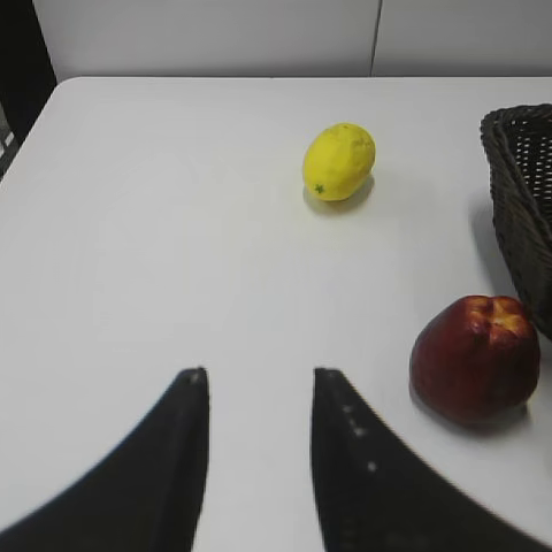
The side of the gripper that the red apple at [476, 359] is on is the right.
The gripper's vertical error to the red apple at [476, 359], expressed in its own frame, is 0.091 metres down.
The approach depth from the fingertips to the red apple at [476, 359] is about 0.177 metres.
